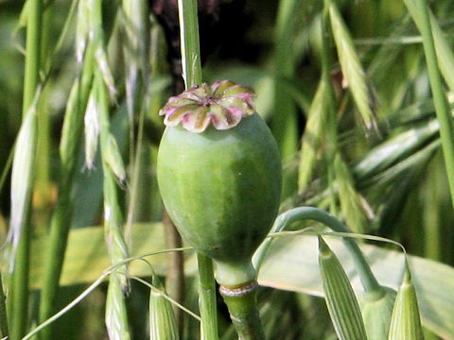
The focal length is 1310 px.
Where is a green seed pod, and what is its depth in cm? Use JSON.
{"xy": [219, 176], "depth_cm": 33.5}
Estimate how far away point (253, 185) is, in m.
0.34
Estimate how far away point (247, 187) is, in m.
0.34
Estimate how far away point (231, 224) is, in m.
0.34
